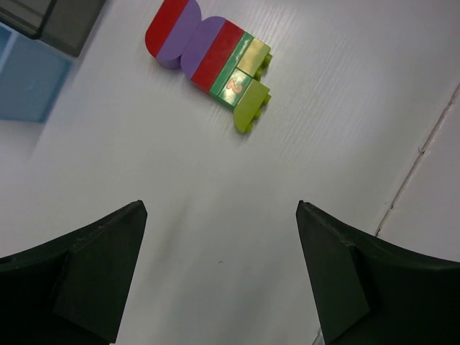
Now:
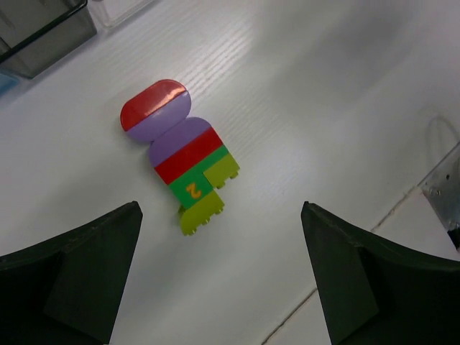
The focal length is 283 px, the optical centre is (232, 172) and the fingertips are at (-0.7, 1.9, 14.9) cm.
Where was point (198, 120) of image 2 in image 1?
[213, 19]
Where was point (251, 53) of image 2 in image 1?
out of view
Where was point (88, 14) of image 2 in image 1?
out of view
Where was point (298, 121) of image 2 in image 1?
out of view
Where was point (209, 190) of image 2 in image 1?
[248, 80]
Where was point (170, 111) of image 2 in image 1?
[185, 20]
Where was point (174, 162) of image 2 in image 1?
[206, 68]
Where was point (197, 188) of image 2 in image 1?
[236, 83]
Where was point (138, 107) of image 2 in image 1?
[158, 30]
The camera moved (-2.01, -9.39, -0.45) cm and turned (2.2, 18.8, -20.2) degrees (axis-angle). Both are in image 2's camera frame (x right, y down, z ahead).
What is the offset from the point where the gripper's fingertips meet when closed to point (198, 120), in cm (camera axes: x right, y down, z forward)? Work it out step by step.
In image 1: (213, 19)
Lens distortion: small
Corrected for the turn = (213, 19) rotated by (-2.2, -18.8, 20.2) degrees = (174, 13)
Parallax in y = 13 - 120 = -107 px
Pixels from centre = 13 - 172 = -159 px
Depth = (focal length * move down - pixels from centre * move ahead) / parallax = (283 * (-9.39) - (-159) * (-0.45)) / (-107) = (-2657.37 - 71.55) / (-107) = -2728.92 / (-107) = 25.5 cm
Right of the camera = (x - centre x) * depth / focal length = (198 - 232) * 25.5 / 283 = -3.1 cm
Down from the camera = (y - centre y) * depth / focal length = (120 - 172) * 25.5 / 283 = -4.7 cm
Offset = (right, down, depth) - fingertips = (-3.1, -4.7, 25.5) - (-0.7, 1.9, 14.9) = (-2.4, -6.6, 10.6) cm
Would closing now pinch that exact spot? no
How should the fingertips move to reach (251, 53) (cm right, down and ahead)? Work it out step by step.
In image 1: out of view, so can't triangulate
Depth by eye: about 28.6 cm
Right of the camera: about 2.0 cm
Down from the camera: about -12.2 cm
Offset = (right, down, depth) - fingertips = (2.0, -12.2, 28.6) - (-0.7, 1.9, 14.9) = (2.7, -14.1, 13.7) cm
Would closing now pinch that exact spot? no
